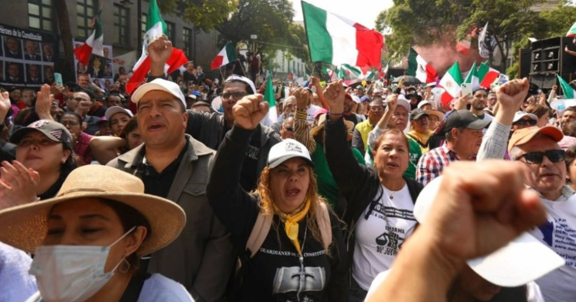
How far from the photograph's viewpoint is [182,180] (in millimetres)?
2516

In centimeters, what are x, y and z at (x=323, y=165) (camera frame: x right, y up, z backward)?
(25, -10, -321)

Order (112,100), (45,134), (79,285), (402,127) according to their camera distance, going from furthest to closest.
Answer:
(112,100), (402,127), (45,134), (79,285)

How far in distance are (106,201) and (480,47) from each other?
1797 cm

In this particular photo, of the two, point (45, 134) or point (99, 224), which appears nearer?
point (99, 224)

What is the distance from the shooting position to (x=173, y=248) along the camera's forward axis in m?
2.40

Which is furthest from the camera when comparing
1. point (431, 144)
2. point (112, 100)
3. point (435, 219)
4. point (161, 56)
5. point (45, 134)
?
point (112, 100)

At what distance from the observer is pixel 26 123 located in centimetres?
451

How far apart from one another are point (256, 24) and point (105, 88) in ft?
61.6

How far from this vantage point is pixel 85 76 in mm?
9987

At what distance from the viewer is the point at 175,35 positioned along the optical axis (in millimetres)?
29178

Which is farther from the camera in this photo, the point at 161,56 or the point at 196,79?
the point at 196,79

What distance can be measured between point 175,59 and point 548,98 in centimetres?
843

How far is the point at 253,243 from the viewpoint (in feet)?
7.89

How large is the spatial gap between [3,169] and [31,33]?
9444mm

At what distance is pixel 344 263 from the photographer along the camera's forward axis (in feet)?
8.38

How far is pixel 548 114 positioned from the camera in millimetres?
6033

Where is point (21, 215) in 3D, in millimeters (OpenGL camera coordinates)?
(-1023, -246, -1767)

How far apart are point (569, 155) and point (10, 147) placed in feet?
13.6

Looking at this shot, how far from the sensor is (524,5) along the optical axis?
31.5m

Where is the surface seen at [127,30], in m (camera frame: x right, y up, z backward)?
(-8.80, 6.63, -25.10)

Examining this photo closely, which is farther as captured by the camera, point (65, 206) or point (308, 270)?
point (308, 270)

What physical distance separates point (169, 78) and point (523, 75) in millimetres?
14053
